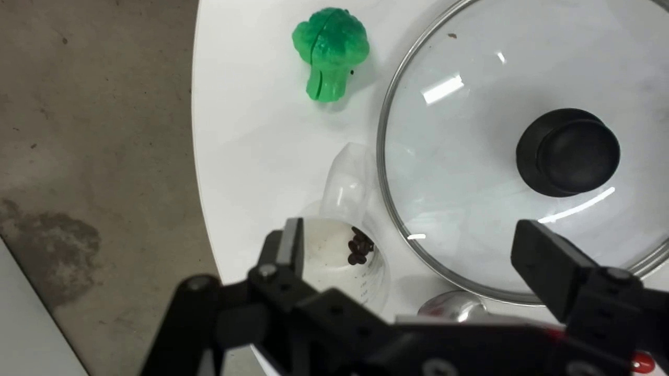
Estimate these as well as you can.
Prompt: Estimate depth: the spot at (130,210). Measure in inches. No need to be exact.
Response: Looks like 45 inches.

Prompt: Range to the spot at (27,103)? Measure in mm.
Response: I'd say 1090 millimetres.

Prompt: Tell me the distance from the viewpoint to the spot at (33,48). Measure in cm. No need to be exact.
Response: 105 centimetres, roughly.

